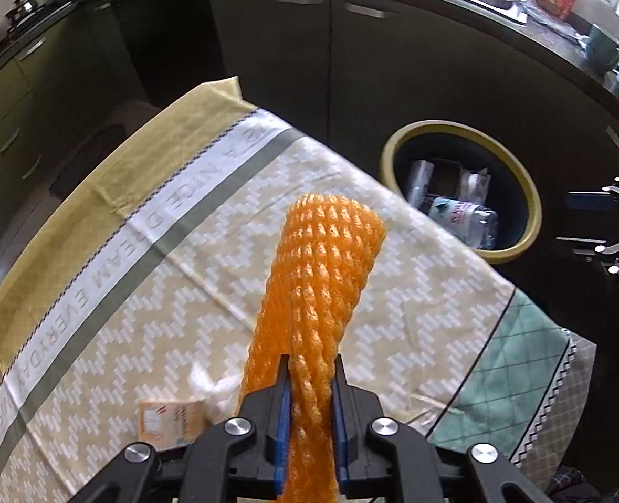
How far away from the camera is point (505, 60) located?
0.46 metres

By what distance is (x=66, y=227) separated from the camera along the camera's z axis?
11.22 inches

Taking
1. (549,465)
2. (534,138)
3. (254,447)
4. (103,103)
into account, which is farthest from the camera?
(103,103)

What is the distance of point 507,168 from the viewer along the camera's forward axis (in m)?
0.41

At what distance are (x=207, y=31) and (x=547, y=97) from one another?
0.95 m

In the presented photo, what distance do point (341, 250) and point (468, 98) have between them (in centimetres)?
66.7

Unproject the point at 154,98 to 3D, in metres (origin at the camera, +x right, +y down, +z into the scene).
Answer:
(-0.755, -0.772, 1.337)

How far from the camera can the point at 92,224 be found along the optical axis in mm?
296

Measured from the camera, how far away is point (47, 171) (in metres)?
1.24

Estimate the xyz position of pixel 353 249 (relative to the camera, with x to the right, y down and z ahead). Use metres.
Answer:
(0.018, -0.001, 0.135)

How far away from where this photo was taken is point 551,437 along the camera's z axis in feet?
0.64

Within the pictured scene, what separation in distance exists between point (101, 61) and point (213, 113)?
1.51 meters

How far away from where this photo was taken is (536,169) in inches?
24.04

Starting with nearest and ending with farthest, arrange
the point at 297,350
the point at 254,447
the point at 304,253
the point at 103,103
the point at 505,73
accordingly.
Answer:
the point at 254,447, the point at 297,350, the point at 304,253, the point at 505,73, the point at 103,103

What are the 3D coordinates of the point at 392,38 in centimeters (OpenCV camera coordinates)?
(17.9, -47.3, 58.2)

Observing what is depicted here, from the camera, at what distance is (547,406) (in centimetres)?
21.0

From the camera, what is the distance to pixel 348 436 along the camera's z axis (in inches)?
2.77

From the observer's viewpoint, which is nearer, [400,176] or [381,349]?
[381,349]

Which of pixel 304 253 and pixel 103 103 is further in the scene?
pixel 103 103

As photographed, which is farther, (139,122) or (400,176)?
(139,122)

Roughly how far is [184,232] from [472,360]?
28.6 centimetres

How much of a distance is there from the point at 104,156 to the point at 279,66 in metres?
1.09

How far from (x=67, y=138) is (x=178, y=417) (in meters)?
1.74
